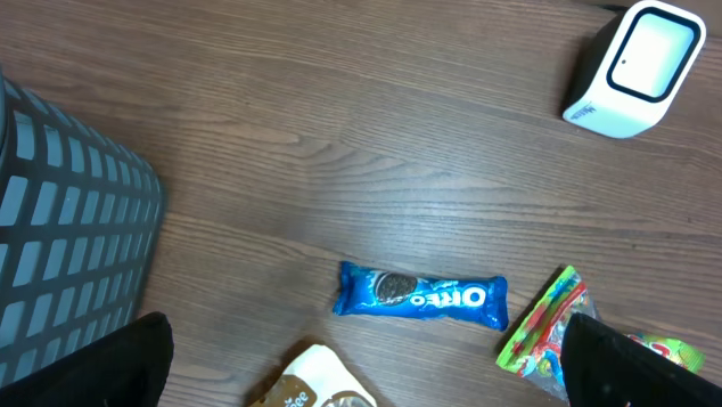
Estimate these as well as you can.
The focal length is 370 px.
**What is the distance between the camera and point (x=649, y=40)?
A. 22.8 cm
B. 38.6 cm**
B

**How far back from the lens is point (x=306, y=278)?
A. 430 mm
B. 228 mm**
A

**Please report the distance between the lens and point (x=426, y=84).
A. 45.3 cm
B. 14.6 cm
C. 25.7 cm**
A

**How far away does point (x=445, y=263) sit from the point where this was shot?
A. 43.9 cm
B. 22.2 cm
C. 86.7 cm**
A

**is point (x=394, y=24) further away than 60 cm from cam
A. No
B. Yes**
A

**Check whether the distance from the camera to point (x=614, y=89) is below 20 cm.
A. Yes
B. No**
B

